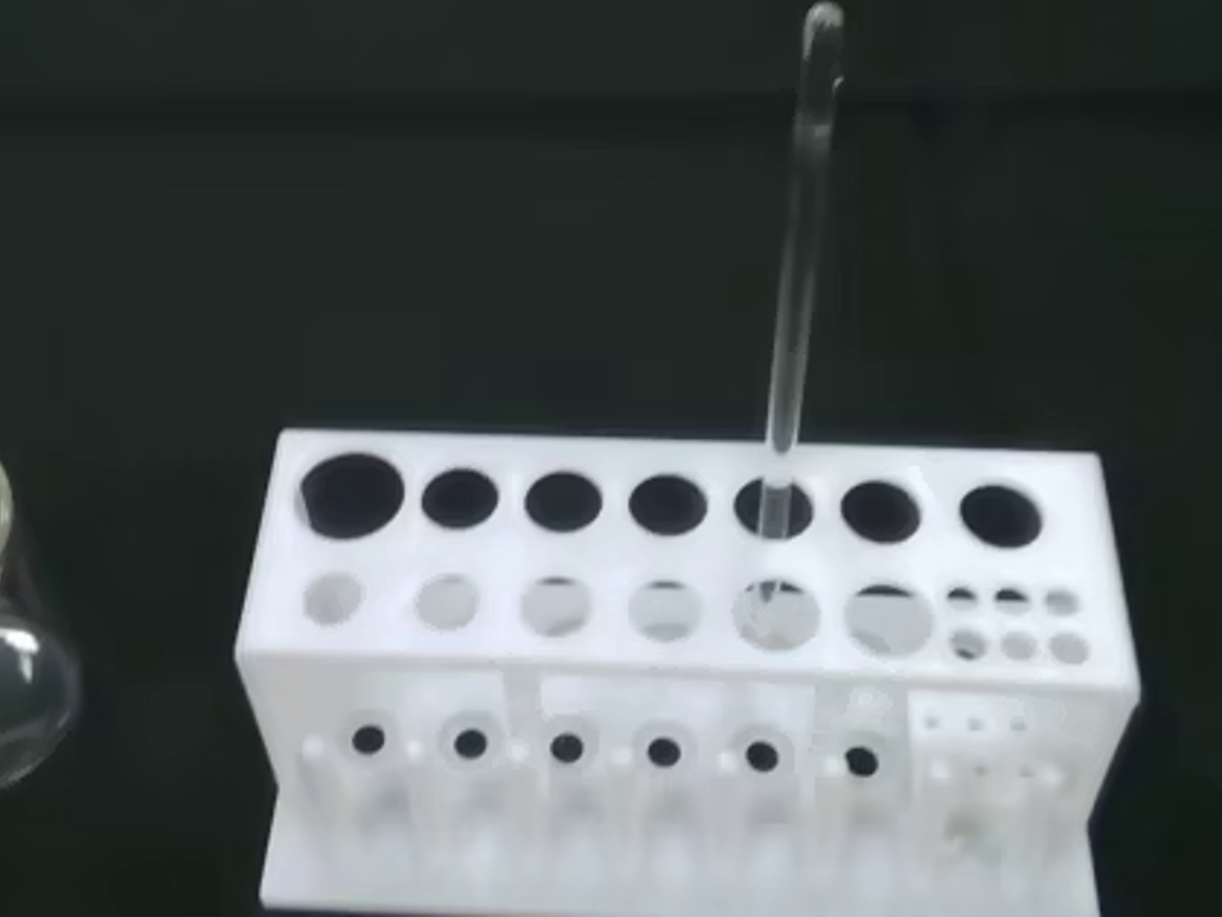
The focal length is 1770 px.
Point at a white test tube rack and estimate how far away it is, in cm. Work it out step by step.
Position in the image: (682, 671)
Opposite edges: (239, 667), (1137, 691)
Apparent size = sqrt((1137 - 239)^2 + (691 - 667)^2) = 898 px
Actual size ≈ 22.6 cm
Depth = focal length * actual size / apparent size = 1770 * 22.6 / 898 = 44.5 cm
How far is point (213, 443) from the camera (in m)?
0.61
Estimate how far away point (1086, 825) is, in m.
0.51
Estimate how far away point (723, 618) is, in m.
0.46
